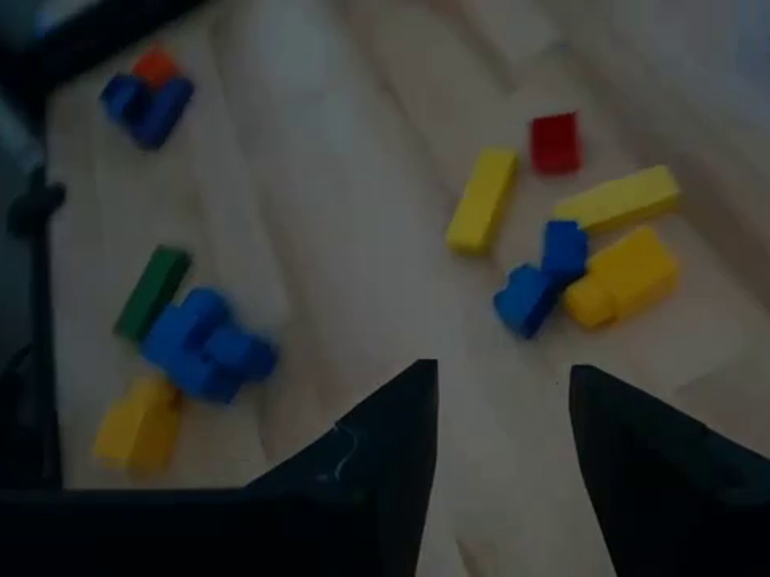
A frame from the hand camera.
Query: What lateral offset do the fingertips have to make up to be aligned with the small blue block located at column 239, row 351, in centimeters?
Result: Left 14.8 cm.
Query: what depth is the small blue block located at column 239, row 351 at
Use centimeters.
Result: 32.2 cm.
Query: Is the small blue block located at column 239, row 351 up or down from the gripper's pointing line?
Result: Down.
